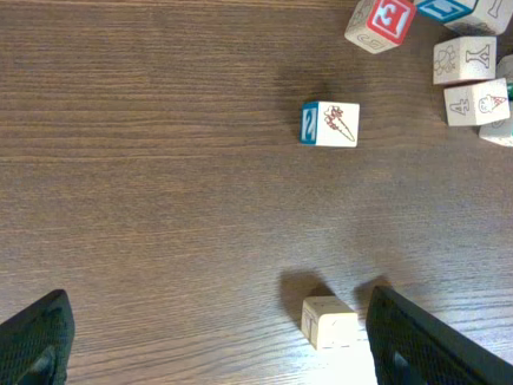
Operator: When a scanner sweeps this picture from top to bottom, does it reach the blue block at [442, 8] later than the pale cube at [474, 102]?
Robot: No
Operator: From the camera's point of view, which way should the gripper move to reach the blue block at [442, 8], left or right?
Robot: Right
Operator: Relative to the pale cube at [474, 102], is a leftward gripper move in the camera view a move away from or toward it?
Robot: Away from
